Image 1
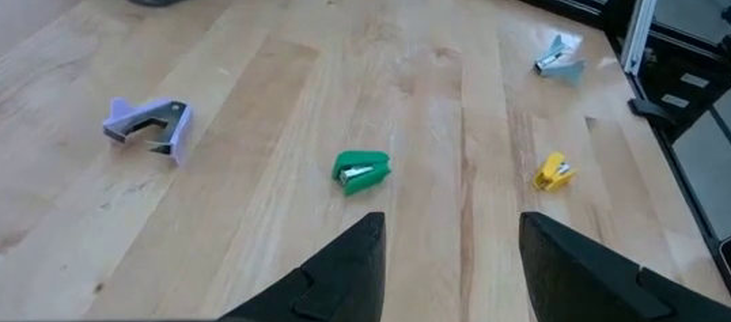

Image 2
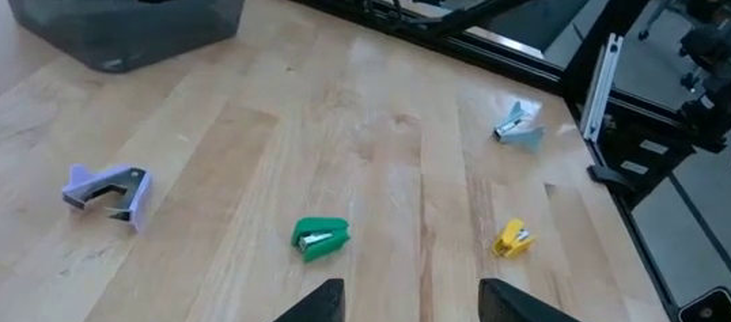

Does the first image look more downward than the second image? Yes
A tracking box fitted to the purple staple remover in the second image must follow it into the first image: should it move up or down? Up
